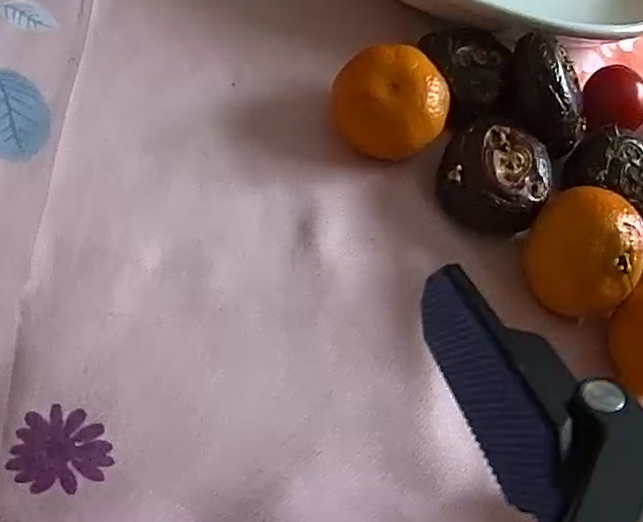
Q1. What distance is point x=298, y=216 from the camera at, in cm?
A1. 18.7 cm from the camera.

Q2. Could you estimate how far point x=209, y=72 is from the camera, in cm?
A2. It's 20.2 cm away.

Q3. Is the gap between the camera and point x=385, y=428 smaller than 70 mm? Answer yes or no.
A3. no

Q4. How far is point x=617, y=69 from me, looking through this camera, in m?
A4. The camera is 0.216 m from point x=617, y=69.

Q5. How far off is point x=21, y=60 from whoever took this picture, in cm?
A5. Looks like 18.7 cm.

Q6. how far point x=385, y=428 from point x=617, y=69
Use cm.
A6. It's about 16.3 cm.

